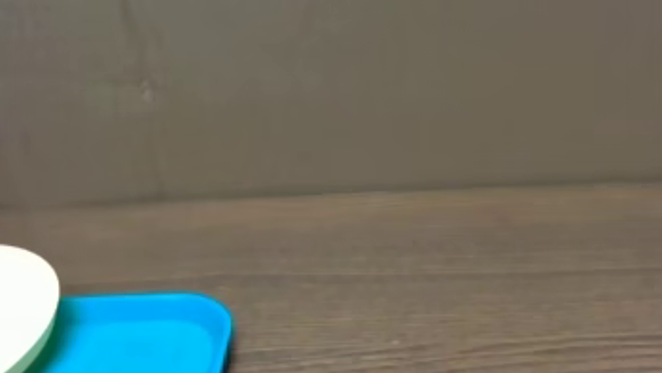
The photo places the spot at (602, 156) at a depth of 60.2 centimetres.
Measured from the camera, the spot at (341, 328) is 41.5 centimetres away.
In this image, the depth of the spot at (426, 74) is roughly 57.5 centimetres.
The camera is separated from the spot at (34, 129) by 61.1 centimetres.
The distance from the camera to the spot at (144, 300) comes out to 44.1 centimetres.
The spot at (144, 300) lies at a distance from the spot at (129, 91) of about 23.5 centimetres.
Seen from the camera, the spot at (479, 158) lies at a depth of 60.8 centimetres.
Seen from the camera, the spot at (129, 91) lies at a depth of 59.2 centimetres.
